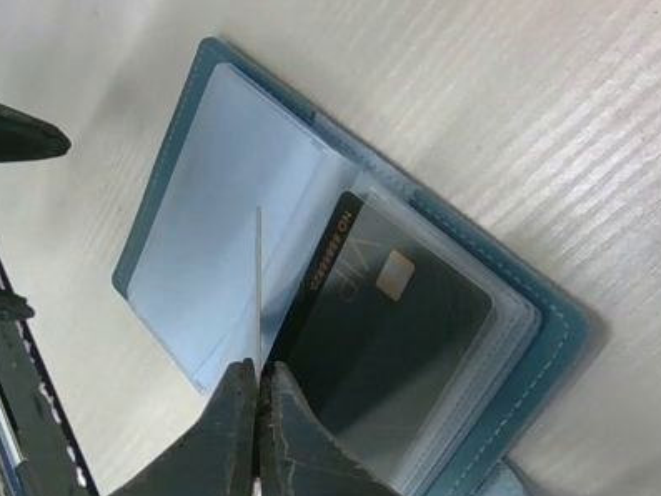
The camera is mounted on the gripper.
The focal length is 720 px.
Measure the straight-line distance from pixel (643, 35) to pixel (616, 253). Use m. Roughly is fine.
0.05
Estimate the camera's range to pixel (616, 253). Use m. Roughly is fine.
0.16
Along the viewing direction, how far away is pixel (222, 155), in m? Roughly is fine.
0.23
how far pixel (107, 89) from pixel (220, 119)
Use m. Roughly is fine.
0.09
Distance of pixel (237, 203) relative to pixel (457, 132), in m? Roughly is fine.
0.07
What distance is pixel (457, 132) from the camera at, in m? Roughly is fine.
0.19
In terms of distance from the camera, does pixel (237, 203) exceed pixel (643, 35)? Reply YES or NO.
YES
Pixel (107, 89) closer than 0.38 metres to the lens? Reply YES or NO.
YES
